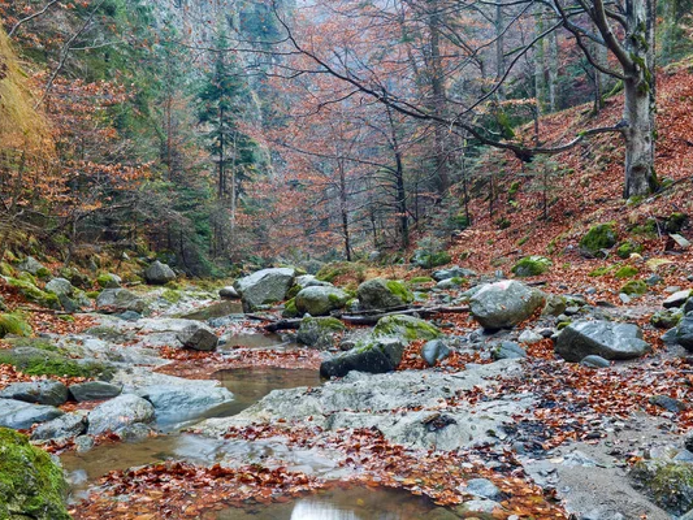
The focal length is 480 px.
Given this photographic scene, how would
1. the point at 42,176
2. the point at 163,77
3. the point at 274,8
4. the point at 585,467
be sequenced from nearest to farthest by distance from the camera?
the point at 585,467 → the point at 274,8 → the point at 42,176 → the point at 163,77

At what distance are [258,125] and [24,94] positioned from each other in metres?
30.9

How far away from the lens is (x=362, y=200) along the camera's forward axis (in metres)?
24.4

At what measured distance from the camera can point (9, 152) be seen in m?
4.75

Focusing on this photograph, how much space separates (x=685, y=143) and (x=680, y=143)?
0.56 ft

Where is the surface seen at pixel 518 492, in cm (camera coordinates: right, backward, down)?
(126, -346, 171)

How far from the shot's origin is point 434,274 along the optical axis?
15.4 metres

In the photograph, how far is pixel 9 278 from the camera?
1186 cm

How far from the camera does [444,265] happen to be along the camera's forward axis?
57.1 feet

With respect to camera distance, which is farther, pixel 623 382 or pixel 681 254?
pixel 681 254

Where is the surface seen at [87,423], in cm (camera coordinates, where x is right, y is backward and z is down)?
(-292, -546, 184)

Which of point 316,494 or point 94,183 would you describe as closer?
point 316,494

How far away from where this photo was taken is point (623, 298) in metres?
8.47

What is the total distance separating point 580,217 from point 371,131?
37.3 feet

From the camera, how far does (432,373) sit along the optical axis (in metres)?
7.02

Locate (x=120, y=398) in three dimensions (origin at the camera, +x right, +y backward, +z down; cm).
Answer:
(-284, -605, 174)

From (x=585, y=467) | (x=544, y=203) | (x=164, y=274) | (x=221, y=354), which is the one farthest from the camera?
(x=164, y=274)

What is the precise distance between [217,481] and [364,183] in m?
23.6

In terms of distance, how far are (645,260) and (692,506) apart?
847 cm

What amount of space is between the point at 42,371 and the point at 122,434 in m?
2.77

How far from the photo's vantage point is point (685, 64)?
19362mm

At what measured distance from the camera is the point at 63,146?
15673mm

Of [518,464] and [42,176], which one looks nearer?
[518,464]
